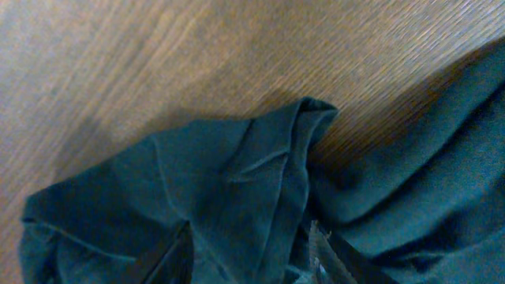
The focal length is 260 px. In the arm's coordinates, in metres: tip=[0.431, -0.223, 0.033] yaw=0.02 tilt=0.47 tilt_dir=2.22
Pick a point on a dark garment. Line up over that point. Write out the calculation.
Dark garment: pixel (218, 174)
Where the gripper would land: (258, 222)
Error right in the picture ≈ -0.022 m
Error up in the picture ≈ 0.017 m
Picture right, in the arm's axes = (cos(yaw), sin(yaw)) = (cos(0.02), sin(0.02)) = (1.000, 0.020)
Picture up, in the arm's axes = (-sin(yaw), cos(yaw)) = (-0.020, 1.000)
Move = error right × picture right + error up × picture up = -0.022 × (1.000, 0.020) + 0.017 × (-0.020, 1.000) = (-0.022, 0.017) m
Target = tip + move = (0.431, -0.223) + (-0.022, 0.017) = (0.409, -0.206) m
Length of the move = √((-0.022)² + 0.017²) = 0.028 m
Lined up already (within 0.02 m)? 0.028 ≥ 0.02, so no
